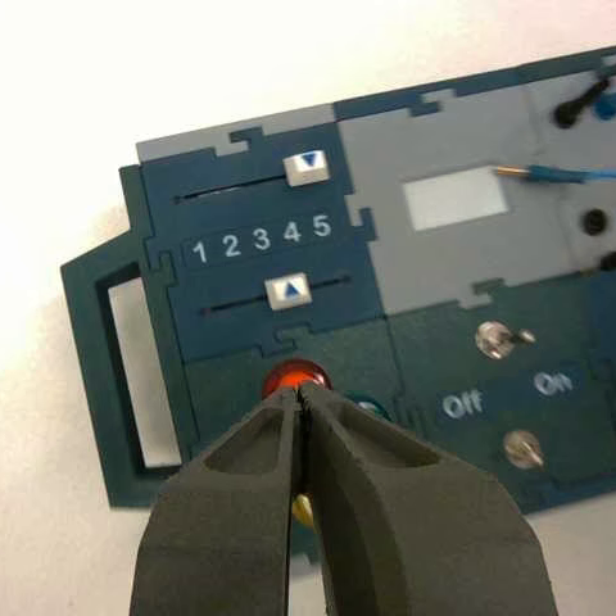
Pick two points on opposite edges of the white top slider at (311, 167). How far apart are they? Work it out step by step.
Actual span ≈ 1.9 cm
Edge pixels: (286, 173), (327, 164)
Span in the image = √((327 - 286)² + (173 - 164)²) = 42 px
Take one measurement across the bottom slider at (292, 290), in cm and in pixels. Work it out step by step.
Actual span ≈ 2.0 cm
Edge pixels: (267, 296), (308, 287)
Span in the image = √((308 - 267)² + (296 - 287)²) = 42 px
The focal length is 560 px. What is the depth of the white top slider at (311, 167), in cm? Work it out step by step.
Distance from the camera = focal length × actual span / span in the image = 560 × 1.9 / 42 = 25.3 cm
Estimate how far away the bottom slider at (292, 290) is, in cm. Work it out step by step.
Distance from the camera = focal length × actual span / span in the image = 560 × 2.0 / 42 = 26.7 cm
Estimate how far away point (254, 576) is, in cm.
6.9
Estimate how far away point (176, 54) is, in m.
0.364
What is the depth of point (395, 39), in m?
0.371
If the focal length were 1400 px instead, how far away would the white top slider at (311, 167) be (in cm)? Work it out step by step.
Distance from the camera = focal length × actual span / span in the image = 1400 × 1.9 / 42 = 63.3 cm
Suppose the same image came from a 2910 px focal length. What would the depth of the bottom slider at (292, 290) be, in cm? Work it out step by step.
Distance from the camera = focal length × actual span / span in the image = 2910 × 2.0 / 42 = 138.6 cm
